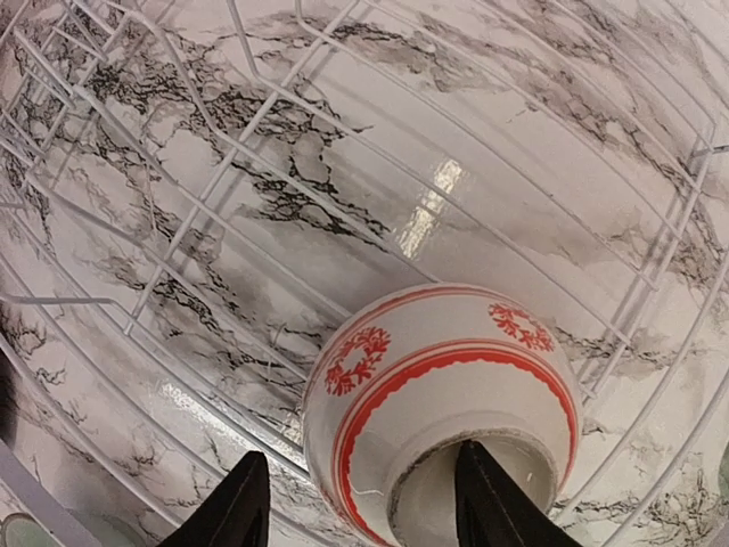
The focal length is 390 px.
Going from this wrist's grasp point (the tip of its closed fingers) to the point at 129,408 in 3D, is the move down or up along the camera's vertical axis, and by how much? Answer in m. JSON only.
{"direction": "down", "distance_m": 0.026}

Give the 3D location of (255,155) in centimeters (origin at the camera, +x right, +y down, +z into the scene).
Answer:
(-4.7, -5.5, 17.8)

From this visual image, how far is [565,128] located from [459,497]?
170mm

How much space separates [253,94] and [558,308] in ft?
0.596

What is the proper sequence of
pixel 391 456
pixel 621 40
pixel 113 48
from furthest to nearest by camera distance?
1. pixel 113 48
2. pixel 621 40
3. pixel 391 456

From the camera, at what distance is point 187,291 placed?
182 millimetres

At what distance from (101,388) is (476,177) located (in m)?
0.231

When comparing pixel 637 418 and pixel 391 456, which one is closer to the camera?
pixel 391 456

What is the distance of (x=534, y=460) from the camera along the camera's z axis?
0.287 feet

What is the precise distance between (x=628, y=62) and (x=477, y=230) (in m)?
0.140

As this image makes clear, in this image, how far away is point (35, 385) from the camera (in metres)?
0.193

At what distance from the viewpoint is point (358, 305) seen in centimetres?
17.6

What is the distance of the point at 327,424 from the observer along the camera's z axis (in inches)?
4.52

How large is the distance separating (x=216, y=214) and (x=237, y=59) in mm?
83

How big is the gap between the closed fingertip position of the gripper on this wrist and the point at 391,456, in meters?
0.009

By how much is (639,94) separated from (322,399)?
22.2 cm

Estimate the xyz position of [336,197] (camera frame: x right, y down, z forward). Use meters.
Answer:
(-0.008, -0.033, 0.176)

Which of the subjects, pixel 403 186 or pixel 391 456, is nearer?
pixel 391 456

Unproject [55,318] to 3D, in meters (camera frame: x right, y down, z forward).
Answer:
(-0.182, 0.029, 0.189)

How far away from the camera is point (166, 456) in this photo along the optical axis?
186mm

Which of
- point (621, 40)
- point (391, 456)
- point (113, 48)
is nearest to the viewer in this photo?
point (391, 456)

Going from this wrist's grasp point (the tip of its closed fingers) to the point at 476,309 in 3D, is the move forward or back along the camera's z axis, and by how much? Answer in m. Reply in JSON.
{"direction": "forward", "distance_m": 0.029}

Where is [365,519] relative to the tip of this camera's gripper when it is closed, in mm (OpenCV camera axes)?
(2, 20, 4)

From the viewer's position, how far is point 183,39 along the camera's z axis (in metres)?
0.180

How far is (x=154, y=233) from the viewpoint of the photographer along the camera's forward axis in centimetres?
18.3

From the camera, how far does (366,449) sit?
100 millimetres

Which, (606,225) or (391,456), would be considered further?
(606,225)
